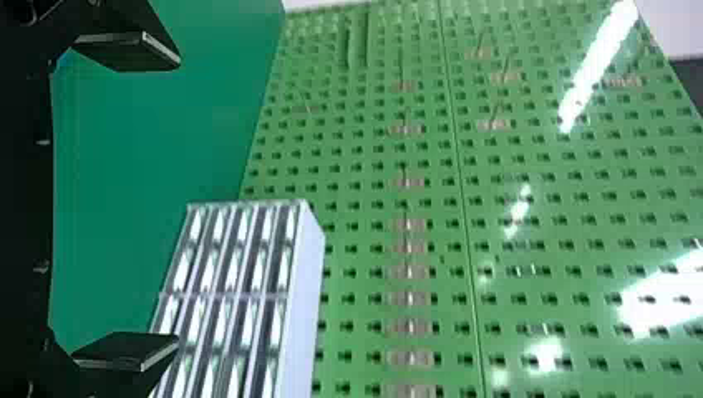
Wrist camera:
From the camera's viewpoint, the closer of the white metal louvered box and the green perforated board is the white metal louvered box.
